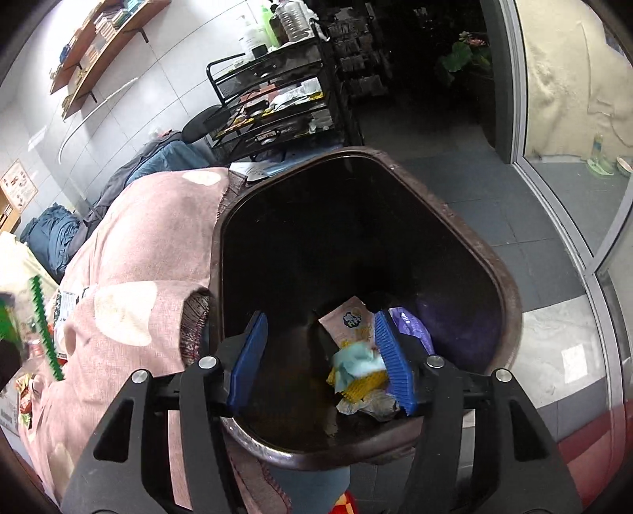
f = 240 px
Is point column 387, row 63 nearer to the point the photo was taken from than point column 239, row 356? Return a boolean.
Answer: False
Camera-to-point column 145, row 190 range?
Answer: ~29.3 cm
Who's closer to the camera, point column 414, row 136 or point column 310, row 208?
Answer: Point column 310, row 208
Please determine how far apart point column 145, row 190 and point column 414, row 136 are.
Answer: ~182.2 cm
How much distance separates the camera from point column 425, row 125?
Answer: ~166.3 cm
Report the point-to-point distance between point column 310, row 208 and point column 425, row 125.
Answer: ~188.1 cm
